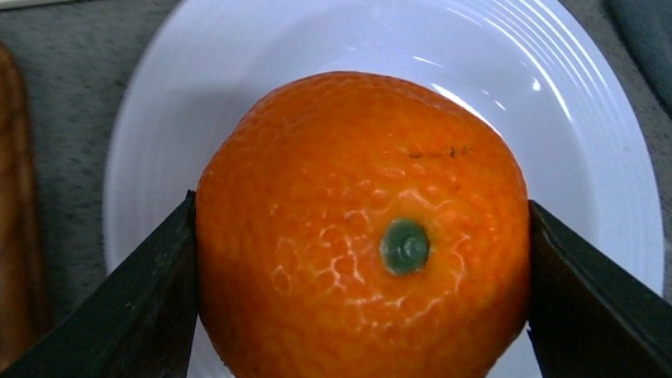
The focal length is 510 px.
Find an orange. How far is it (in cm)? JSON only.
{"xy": [343, 323], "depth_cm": 7.6}
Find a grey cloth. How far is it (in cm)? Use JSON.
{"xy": [661, 10], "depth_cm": 27.8}
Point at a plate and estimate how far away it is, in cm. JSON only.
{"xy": [411, 1], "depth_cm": 20.0}
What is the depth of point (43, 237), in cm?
16.1
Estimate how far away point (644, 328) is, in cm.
6.7
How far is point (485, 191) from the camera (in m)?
0.084
